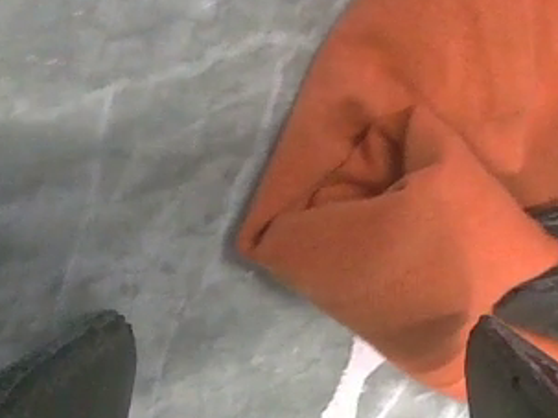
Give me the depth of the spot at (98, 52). About 0.136 meters from the camera.
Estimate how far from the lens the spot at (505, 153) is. 0.181 meters.
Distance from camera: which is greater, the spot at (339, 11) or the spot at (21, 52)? the spot at (339, 11)
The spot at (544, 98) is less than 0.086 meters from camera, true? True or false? false
